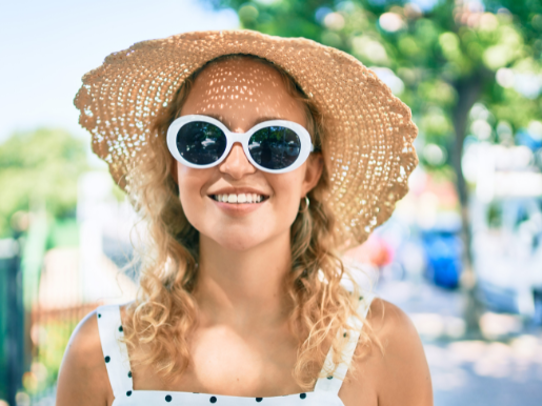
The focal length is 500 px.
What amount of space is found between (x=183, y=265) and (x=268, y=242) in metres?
0.37

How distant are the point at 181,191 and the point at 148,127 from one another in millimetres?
479

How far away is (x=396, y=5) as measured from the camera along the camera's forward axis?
590cm

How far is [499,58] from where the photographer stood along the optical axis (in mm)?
5629

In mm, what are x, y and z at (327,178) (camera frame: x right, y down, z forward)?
(210, -92, 1877)

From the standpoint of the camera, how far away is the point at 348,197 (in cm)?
201

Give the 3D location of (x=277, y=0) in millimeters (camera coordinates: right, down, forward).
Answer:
(70, -2300, 5723)

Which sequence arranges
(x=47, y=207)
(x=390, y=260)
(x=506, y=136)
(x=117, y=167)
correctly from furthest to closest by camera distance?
(x=47, y=207)
(x=390, y=260)
(x=506, y=136)
(x=117, y=167)

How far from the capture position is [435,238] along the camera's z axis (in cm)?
1375

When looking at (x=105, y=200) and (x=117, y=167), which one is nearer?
(x=117, y=167)

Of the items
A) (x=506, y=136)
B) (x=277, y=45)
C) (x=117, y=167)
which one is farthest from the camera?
(x=506, y=136)

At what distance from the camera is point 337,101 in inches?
68.8

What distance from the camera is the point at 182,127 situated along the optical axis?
59.3 inches

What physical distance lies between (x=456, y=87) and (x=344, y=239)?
6.04 meters

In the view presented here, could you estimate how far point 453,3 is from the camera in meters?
5.88

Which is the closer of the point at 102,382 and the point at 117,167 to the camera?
the point at 102,382

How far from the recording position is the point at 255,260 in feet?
5.47

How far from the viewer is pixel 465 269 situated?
7491 millimetres

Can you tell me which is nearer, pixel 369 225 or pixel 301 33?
pixel 369 225

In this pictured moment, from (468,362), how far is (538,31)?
4.01 m

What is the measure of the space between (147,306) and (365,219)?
90 centimetres

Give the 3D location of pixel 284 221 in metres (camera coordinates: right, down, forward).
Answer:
(0.04, 0.06, 1.57)

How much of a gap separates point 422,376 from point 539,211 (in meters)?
7.46
